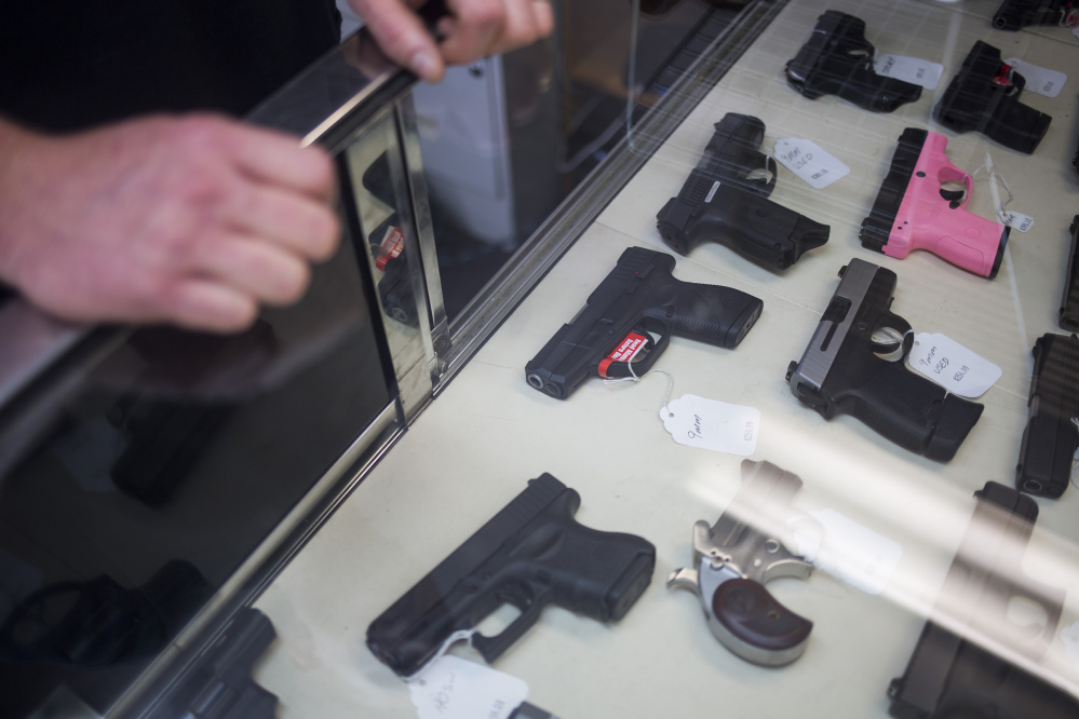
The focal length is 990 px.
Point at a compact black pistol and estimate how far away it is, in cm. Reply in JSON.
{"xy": [514, 578], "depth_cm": 54.2}
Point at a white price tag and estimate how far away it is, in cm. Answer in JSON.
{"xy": [849, 551], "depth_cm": 56.8}
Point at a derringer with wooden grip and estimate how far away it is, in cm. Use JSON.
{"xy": [751, 568], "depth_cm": 54.5}
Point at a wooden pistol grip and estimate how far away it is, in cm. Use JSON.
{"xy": [759, 623], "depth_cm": 52.2}
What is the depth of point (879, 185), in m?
0.752
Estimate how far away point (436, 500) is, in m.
0.595
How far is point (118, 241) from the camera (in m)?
0.353
